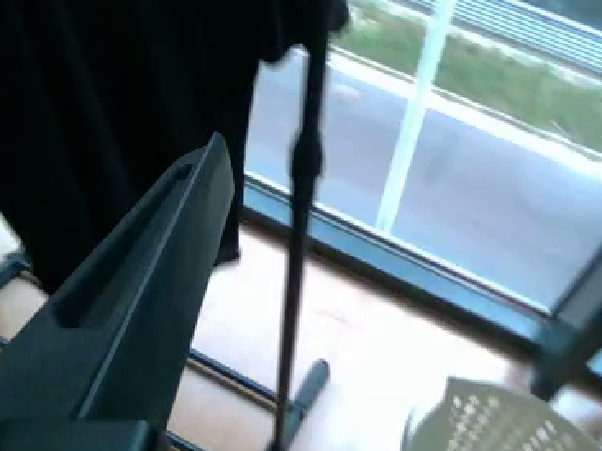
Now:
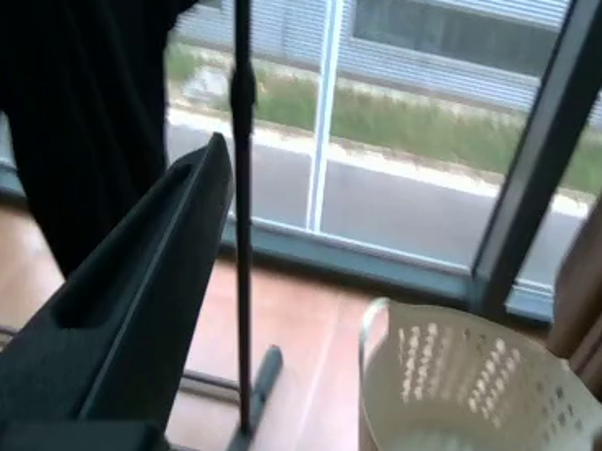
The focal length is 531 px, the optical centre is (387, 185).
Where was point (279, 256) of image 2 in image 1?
[341, 257]
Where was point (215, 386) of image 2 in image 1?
[254, 391]
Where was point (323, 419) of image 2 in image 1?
[359, 450]
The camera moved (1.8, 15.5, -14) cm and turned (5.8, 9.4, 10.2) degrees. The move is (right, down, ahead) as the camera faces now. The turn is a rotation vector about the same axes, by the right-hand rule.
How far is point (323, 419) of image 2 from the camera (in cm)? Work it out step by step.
In image 1: (359, 450)
Lens distortion: small
With the camera's turn undone = (359, 450) rotated by (-5.8, -9.4, -10.2) degrees = (323, 535)
Shift in y = 535 - 419 = 116 px
Pixels from centre = 535 - 185 = 350 px
Depth = (focal length · move down - pixels from centre · move ahead) / shift = (531 · 15.5 - 350 · (-14)) / 116 = (8230.5 - (-4900)) / 116 = 13130.5 / 116 = 113.2 cm
